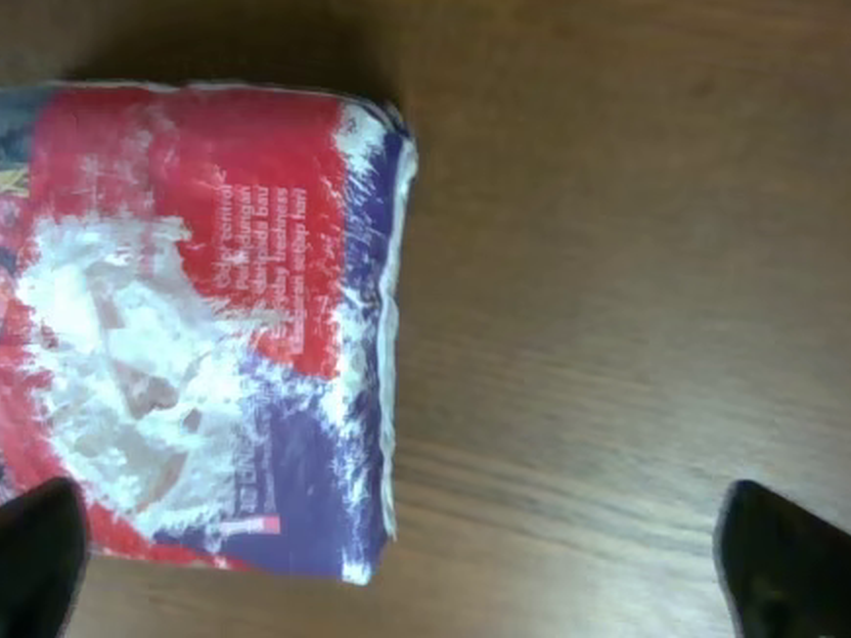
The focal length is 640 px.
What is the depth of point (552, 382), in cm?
20.7
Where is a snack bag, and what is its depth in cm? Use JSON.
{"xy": [157, 226], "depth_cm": 14.6}
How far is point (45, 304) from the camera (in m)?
0.157
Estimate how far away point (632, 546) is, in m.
0.222
